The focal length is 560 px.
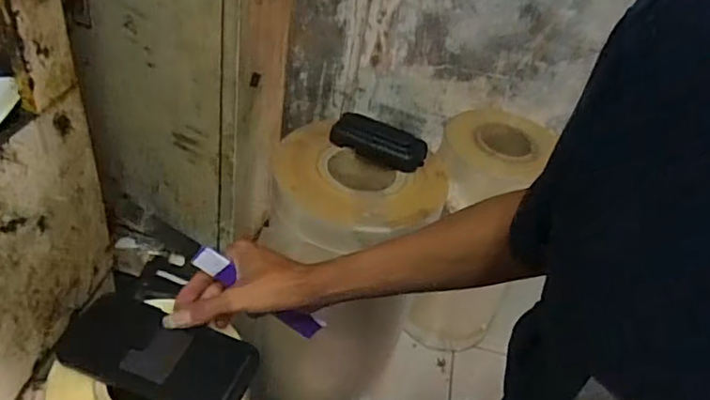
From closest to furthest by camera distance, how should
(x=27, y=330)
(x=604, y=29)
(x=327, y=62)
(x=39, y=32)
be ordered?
(x=39, y=32) → (x=27, y=330) → (x=604, y=29) → (x=327, y=62)

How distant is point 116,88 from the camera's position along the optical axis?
2.992ft

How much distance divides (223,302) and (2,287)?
0.331m

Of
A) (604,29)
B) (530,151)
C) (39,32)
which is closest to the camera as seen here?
(39,32)

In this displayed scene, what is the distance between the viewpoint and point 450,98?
1082mm

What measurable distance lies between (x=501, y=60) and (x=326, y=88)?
0.333 metres

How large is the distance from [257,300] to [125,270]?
646 mm

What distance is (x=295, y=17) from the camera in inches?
39.39

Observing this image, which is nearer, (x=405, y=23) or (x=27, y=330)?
(x=27, y=330)

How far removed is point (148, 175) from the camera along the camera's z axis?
101.2 cm

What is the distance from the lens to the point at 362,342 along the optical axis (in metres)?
0.835

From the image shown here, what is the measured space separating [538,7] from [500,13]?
63mm

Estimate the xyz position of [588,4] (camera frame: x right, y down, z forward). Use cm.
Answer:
(38.2, -32.1, 92.0)

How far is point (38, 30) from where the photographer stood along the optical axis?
61.4 centimetres

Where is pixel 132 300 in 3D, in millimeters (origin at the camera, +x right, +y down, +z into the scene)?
(-411, 187, 1039)

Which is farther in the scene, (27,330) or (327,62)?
(327,62)

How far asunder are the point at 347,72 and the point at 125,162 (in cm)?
43.8

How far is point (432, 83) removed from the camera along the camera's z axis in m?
1.070

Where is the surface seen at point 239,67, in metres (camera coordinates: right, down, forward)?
(-0.175, -0.200, 0.847)

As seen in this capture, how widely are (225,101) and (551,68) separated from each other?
1.881 feet

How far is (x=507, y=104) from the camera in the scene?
1.062m

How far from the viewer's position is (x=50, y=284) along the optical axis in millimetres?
747

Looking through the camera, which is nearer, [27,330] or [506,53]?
[27,330]
